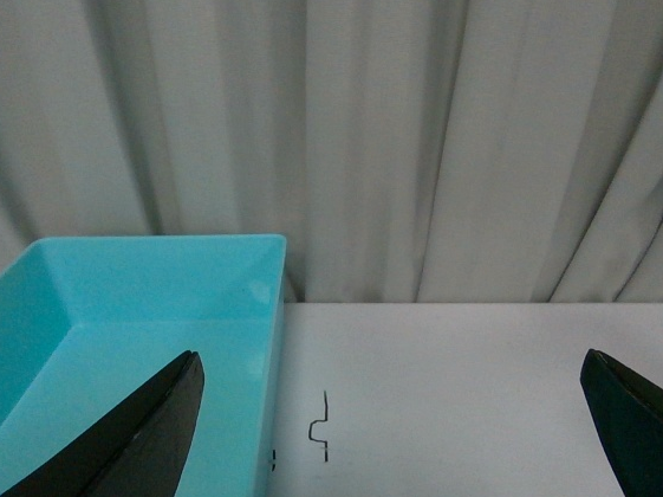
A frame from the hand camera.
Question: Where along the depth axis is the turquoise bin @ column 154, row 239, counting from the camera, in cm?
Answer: Around 45.2 cm

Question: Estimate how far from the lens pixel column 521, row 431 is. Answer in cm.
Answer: Around 38.8 cm

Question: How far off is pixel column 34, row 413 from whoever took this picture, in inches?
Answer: Around 15.9 in

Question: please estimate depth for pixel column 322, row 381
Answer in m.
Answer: Around 0.434 m

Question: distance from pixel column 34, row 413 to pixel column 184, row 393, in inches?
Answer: Around 15.9 in

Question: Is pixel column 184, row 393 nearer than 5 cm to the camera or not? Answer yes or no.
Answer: No

